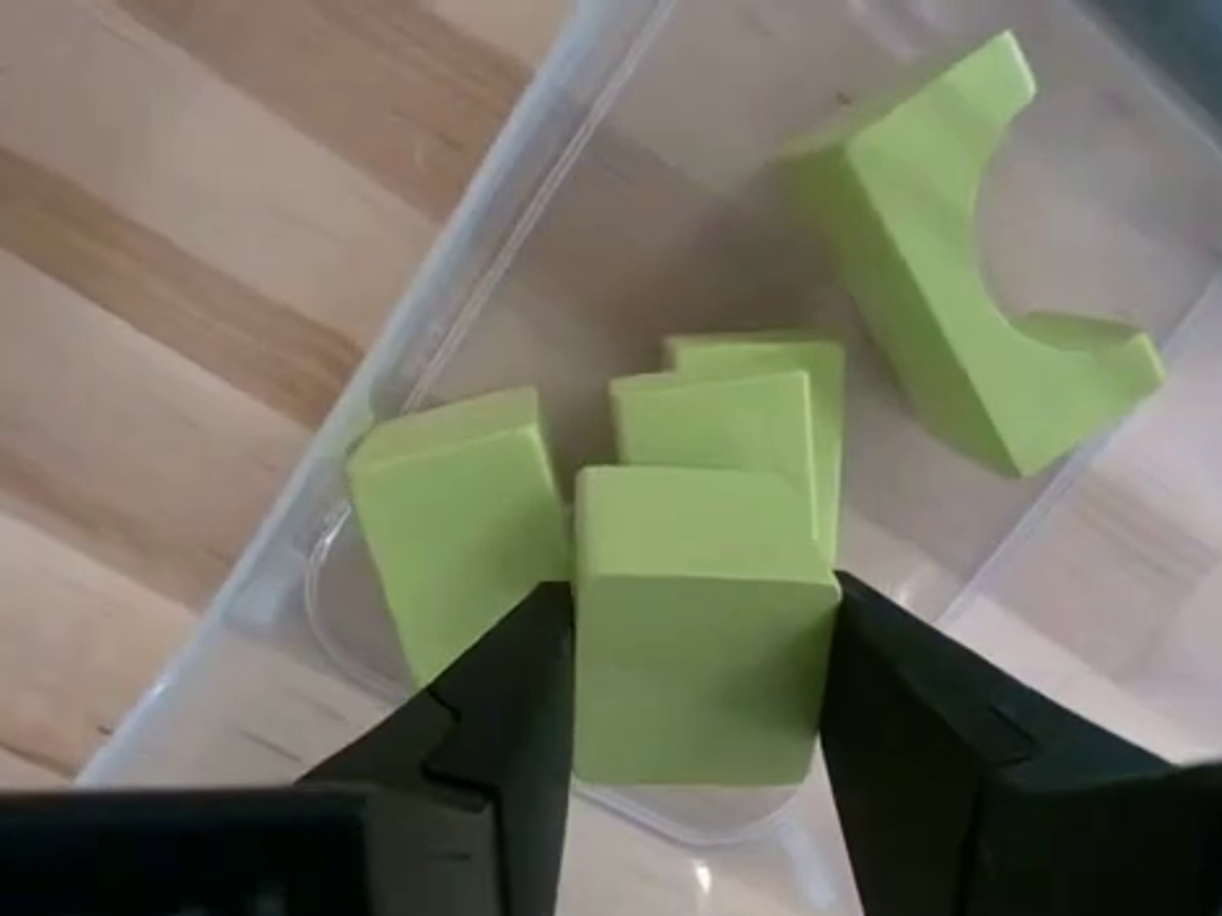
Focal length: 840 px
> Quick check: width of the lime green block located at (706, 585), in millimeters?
Best guess: 28 millimeters.
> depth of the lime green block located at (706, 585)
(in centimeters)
About 9.1 centimeters from the camera.
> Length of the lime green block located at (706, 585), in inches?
Around 1.6 inches, longest side.
